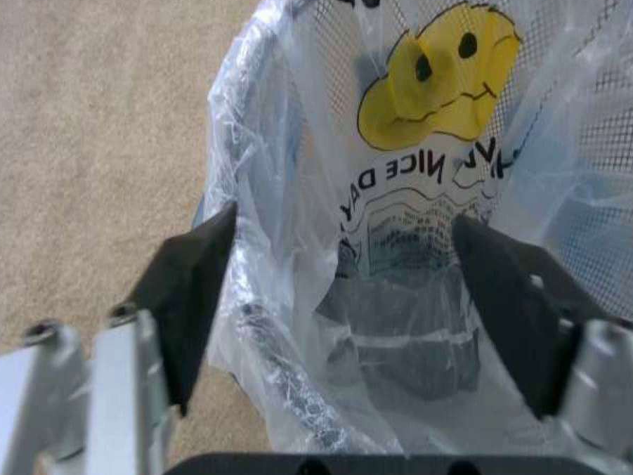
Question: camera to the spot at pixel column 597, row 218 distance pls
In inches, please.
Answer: 8.1 inches

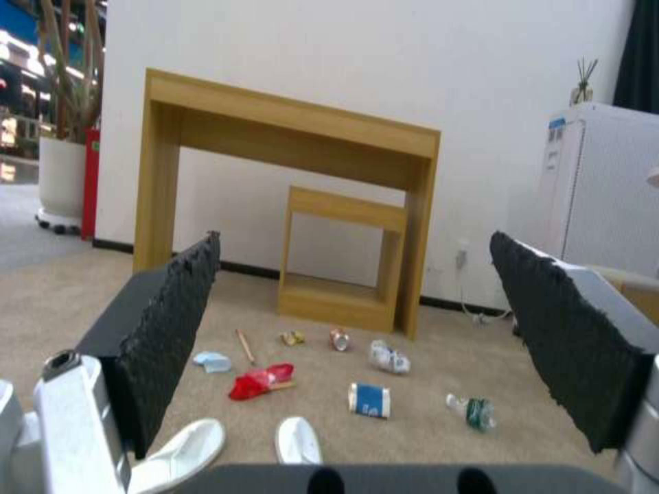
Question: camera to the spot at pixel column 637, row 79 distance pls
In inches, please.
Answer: 81.5 inches

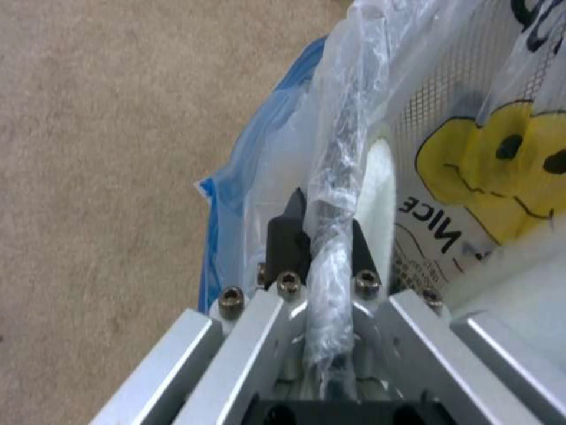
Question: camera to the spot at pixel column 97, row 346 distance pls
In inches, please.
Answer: 13.1 inches

